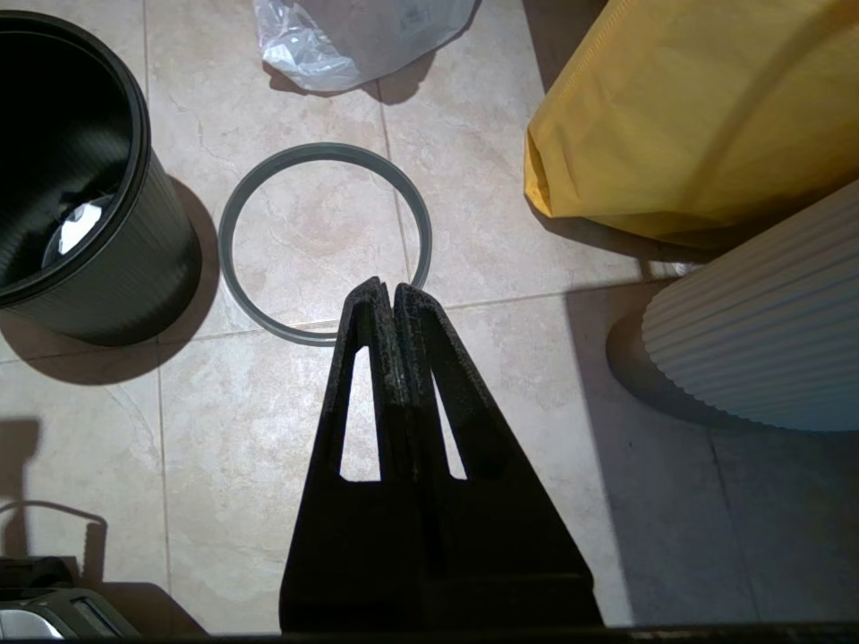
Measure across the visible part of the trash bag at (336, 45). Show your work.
Physical size ≈ 23.3 cm
Endpoints: (259, 45), (440, 45)
Apparent size = 440 - 259 = 181 px
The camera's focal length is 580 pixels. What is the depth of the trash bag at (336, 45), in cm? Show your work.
Depth = focal length × physical size / apparent size = 580 × 23.3 / 181 = 74.7 cm
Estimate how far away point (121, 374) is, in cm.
66.5
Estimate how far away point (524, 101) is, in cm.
73.6
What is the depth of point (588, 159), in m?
0.581
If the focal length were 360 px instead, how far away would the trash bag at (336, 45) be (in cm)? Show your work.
Depth = focal length × physical size / apparent size = 360 × 23.3 / 181 = 46.3 cm
